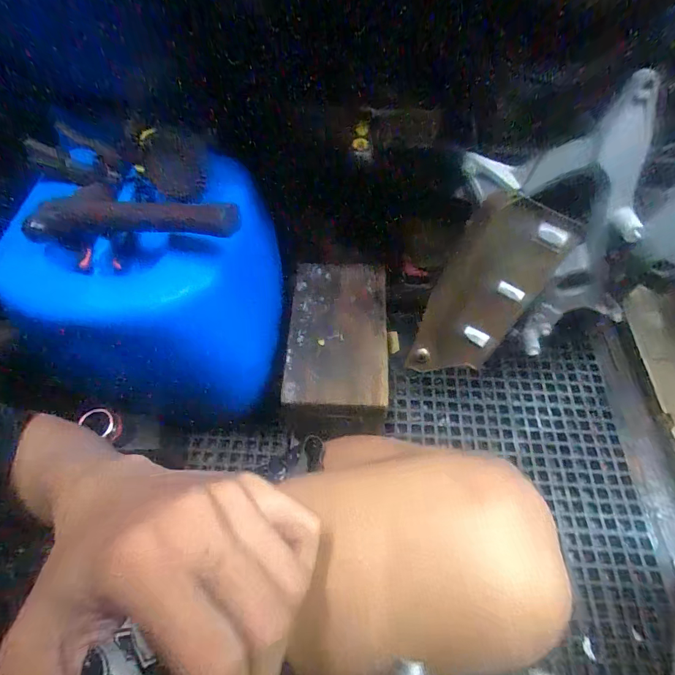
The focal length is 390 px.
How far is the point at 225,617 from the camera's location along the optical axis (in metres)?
0.132

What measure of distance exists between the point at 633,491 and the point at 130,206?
2.947ft

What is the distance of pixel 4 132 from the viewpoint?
1.370 feet

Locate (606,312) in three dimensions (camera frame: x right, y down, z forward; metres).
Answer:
(0.456, -0.043, 0.661)

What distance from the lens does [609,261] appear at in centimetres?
59.3

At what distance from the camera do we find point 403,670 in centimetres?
18.3

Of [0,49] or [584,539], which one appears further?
[584,539]

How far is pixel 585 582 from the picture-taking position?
2.061 feet

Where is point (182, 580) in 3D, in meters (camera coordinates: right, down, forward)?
(-0.053, 0.084, 0.134)

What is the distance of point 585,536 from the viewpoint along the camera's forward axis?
66.0 centimetres

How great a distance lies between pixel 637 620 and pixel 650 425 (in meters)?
0.337

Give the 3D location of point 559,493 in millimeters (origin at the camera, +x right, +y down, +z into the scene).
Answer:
(395, 277, 694)

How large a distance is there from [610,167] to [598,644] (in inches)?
27.18

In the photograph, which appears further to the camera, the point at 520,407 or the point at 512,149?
the point at 520,407

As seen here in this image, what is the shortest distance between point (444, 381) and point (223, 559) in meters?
0.696

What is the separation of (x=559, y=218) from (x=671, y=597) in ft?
2.056

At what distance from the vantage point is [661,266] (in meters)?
0.526

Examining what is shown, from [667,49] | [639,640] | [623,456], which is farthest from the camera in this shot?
[623,456]

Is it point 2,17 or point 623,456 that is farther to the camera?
point 623,456

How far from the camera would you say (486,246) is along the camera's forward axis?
557 mm

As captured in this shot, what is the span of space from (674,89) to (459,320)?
363mm

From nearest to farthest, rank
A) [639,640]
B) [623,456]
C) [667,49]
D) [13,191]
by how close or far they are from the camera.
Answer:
[667,49]
[13,191]
[639,640]
[623,456]

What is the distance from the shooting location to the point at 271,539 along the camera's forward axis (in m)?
0.167
